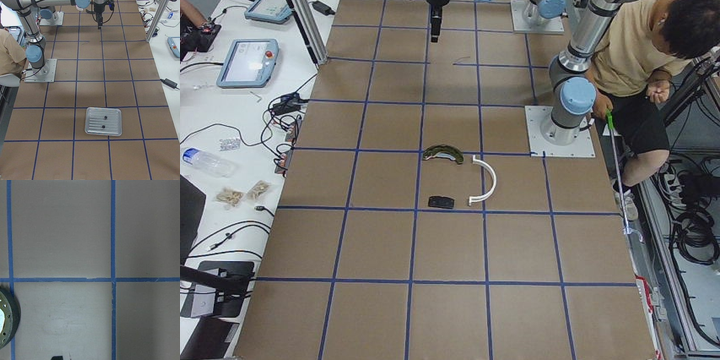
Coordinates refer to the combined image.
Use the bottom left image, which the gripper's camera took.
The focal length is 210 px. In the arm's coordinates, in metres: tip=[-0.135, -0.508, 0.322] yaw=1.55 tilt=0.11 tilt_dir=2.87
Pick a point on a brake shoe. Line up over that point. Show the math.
Brake shoe: pixel (7, 320)
Going straight down, the gripper lands at: (111, 308)
Gap right in the picture ~ -0.240 m
Gap up in the picture ~ -0.018 m
Picture right, in the arm's axes = (cos(yaw), sin(yaw)) = (cos(1.55), sin(1.55)) = (0.021, 1.000)
Picture up, in the arm's axes = (-sin(yaw), cos(yaw)) = (-1.000, 0.021)
Move = gap right * picture right + gap up * picture up = -0.240 * (0.021, 1.000) + (-0.018) * (-1.000, 0.021) = (0.013, -0.240) m
Target = tip + move = (-0.135, -0.508) + (0.013, -0.240) = (-0.122, -0.748) m
Length of the move = sqrt(0.013**2 + (-0.240)**2) = 0.240 m
Lined up already (within 0.02 m)? 0.240 >= 0.02, so no
